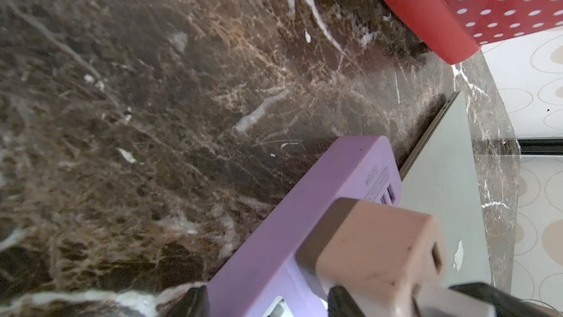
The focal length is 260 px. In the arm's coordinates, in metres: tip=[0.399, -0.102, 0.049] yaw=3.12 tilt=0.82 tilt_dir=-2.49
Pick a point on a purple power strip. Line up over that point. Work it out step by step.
Purple power strip: at (259, 284)
Where the gripper would land: (238, 283)
Gap right in the picture ≈ 0.007 m
Gap up in the picture ≈ 0.000 m
Picture right, in the arm's axes = (cos(yaw), sin(yaw)) = (cos(3.12), sin(3.12)) = (-1.000, 0.022)
Picture up, in the arm's axes = (-sin(yaw), cos(yaw)) = (-0.022, -1.000)
Move = gap right × picture right + gap up × picture up = 0.007 × (-1.000, 0.022) + 0.000 × (-0.022, -1.000) = (-0.007, 0.000) m
New position = tip + move = (0.399, -0.102) + (-0.007, 0.000) = (0.392, -0.102) m
Length of the move = √((-0.007)² + 0.000²) = 0.007 m
Lined up to begin with (within 0.02 m)? 0.007 < 0.02, so yes
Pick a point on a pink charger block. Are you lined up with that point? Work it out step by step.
Pink charger block: at (380, 255)
Where the gripper would land: (238, 283)
Gap right in the picture ≈ 0.031 m
Gap up in the picture ≈ 0.016 m
Picture right, in the arm's axes = (cos(yaw), sin(yaw)) = (cos(3.12), sin(3.12)) = (-1.000, 0.022)
Picture up, in the arm's axes = (-sin(yaw), cos(yaw)) = (-0.022, -1.000)
Move = gap right × picture right + gap up × picture up = 0.031 × (-1.000, 0.022) + 0.016 × (-0.022, -1.000) = (-0.031, -0.015) m
New position = tip + move = (0.399, -0.102) + (-0.031, -0.015) = (0.368, -0.117) m
Length of the move = √((-0.031)² + (-0.015)²) = 0.034 m
Lined up (within 0.02 m)? 0.034 ≥ 0.02, so no
